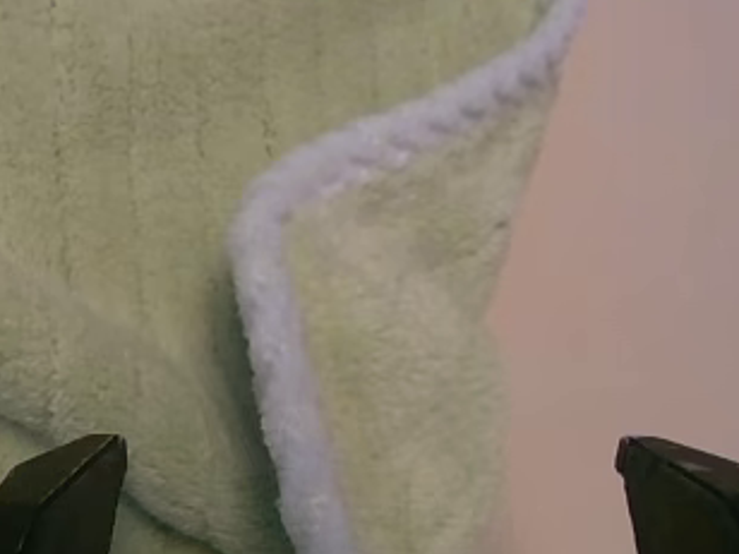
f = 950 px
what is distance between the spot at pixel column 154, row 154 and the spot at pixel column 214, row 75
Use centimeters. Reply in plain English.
The spot at pixel column 154, row 154 and the spot at pixel column 214, row 75 are 2.0 cm apart.

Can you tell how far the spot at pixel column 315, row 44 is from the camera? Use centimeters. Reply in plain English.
Measured from the camera, the spot at pixel column 315, row 44 is 18.8 cm away.

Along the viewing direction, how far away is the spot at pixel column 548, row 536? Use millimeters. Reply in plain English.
The spot at pixel column 548, row 536 has a depth from the camera of 195 mm.

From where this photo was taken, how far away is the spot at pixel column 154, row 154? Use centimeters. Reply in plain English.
The camera sees the spot at pixel column 154, row 154 at a depth of 17.0 cm.

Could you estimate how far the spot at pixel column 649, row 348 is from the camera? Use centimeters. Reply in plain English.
The spot at pixel column 649, row 348 has a depth from the camera of 22.2 cm.

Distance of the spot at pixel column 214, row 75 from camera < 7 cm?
nope

